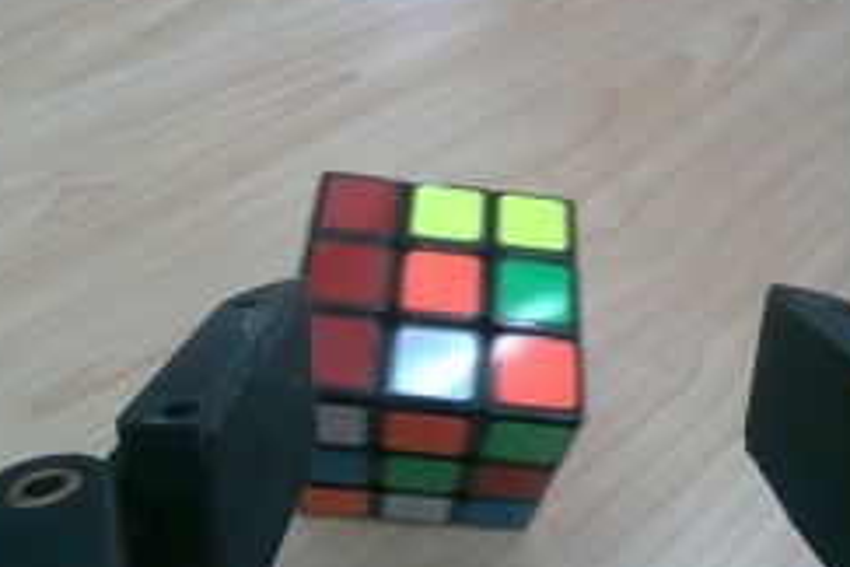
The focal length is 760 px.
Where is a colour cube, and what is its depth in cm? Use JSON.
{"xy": [442, 271], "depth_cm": 14.9}
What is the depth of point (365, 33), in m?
0.280
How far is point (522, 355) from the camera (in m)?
0.141
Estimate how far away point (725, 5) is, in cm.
32.3
